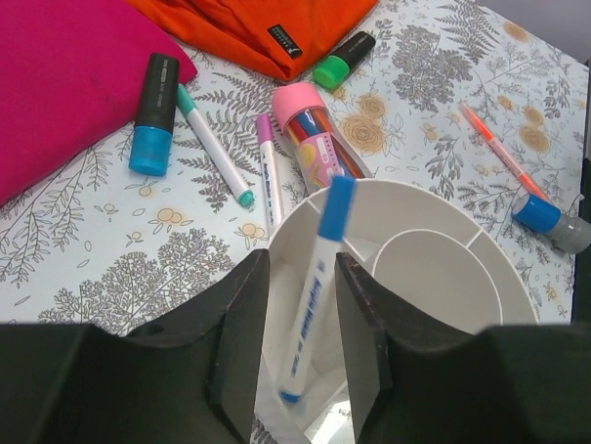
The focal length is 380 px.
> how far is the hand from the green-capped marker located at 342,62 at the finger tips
Estimated at 0.289 meters.
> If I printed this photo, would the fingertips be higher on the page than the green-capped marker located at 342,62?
No.
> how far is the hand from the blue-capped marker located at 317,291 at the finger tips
Estimated at 0.035 meters.
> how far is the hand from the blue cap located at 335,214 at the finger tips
Estimated at 0.031 meters.
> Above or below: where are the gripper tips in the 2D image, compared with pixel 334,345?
In the 2D image, the gripper tips are above pixel 334,345.
